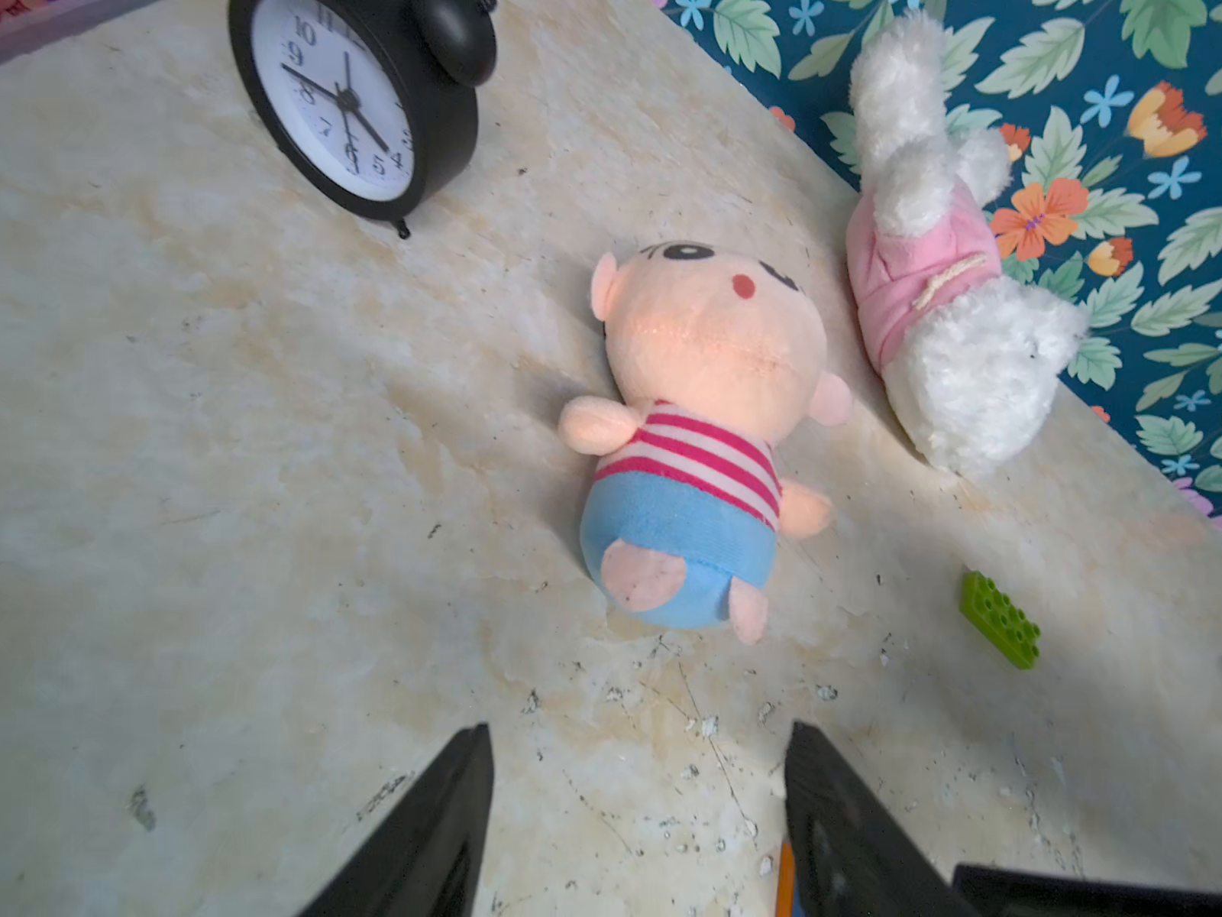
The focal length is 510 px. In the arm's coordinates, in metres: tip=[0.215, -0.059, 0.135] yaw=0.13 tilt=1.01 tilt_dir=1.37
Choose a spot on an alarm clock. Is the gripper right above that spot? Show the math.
Alarm clock: pixel (363, 74)
Where the gripper would land: (490, 743)
Error right in the picture: about -0.094 m
Error up in the picture: about 0.221 m
Picture right, in the arm's axes = (cos(yaw), sin(yaw)) = (cos(0.13), sin(0.13)) = (0.992, 0.130)
Picture up, in the arm's axes = (-sin(yaw), cos(yaw)) = (-0.130, 0.992)
Move = error right * picture right + error up * picture up = -0.094 * (0.992, 0.130) + 0.221 * (-0.130, 0.992) = (-0.122, 0.207) m
Goal = tip + move = (0.215, -0.059) + (-0.122, 0.207) = (0.093, 0.148) m
Distance to move = sqrt((-0.122)^2 + 0.207^2) = 0.240 m
Lined up (within 0.02 m)? 0.240 >= 0.02, so no
